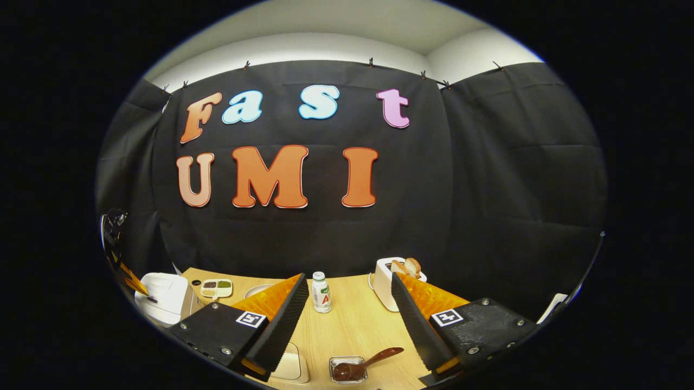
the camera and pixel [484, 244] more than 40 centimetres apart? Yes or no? yes
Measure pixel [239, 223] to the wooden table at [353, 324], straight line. Close to 67.3 centimetres.
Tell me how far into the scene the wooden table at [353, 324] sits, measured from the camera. Depth: 40.7 centimetres.
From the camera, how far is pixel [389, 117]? 79.2 centimetres.
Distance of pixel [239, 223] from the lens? It's about 69.2 centimetres away.
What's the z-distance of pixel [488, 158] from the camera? Close to 62.3 centimetres.
